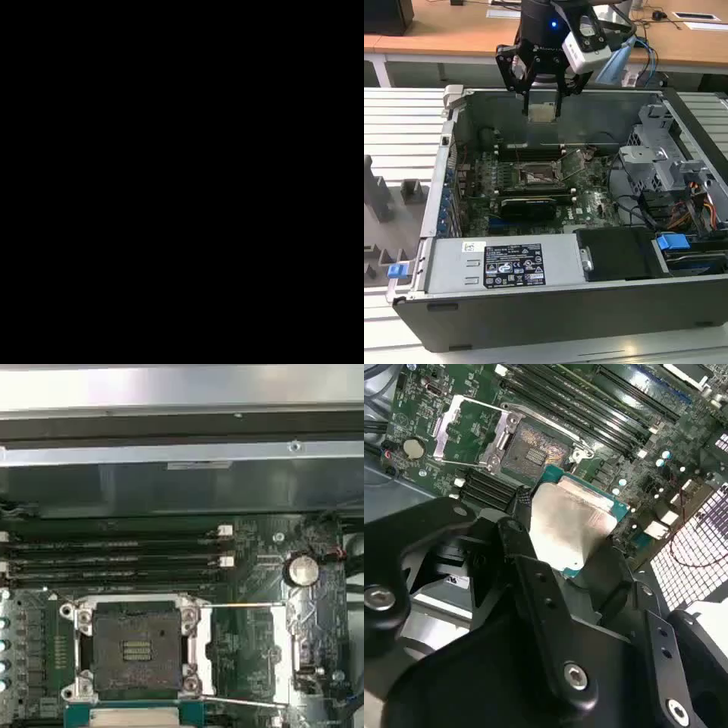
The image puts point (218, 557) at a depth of 33.6 cm.
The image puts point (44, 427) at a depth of 18.9 cm.
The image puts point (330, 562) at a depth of 35.4 cm.
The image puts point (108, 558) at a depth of 33.3 cm.
